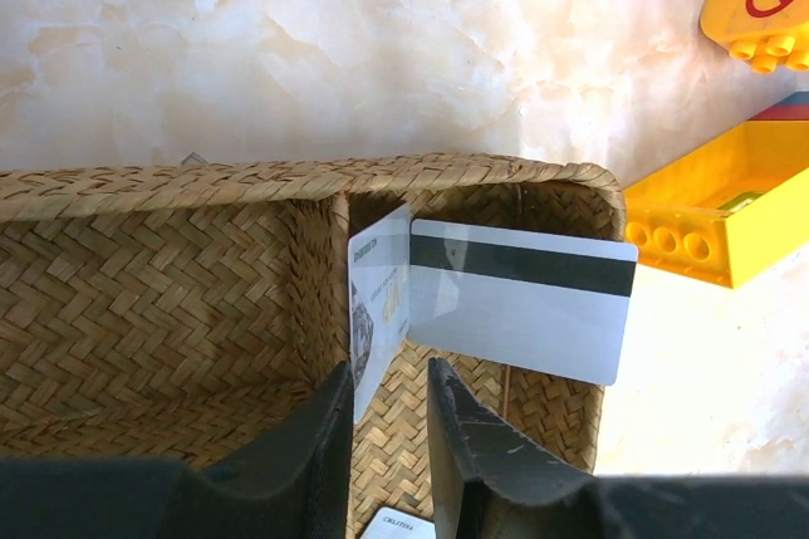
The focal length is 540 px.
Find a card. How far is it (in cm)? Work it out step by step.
Position in the image: (519, 294)
Endpoints: (504, 364), (526, 231)
Apparent size = √((526 - 504)² + (364 - 231)²) = 135 px
Physical size ≈ 5.3 cm
Depth = focal length · physical size / apparent size = 540 · 5.3 / 135 = 21.2 cm
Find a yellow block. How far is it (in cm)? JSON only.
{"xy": [774, 32], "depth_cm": 21.8}
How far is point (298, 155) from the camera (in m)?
0.20
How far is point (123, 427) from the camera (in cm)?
18.6
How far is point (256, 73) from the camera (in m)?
0.19
